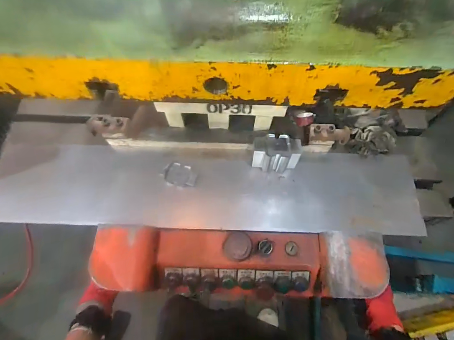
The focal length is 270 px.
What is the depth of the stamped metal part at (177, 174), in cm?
64.4
